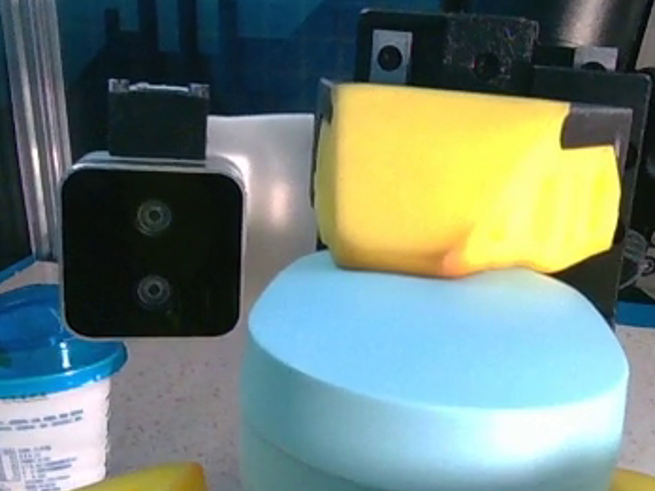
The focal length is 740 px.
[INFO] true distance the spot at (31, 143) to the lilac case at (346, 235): No lilac case in this image.
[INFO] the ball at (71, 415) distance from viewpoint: Can't see any ball.
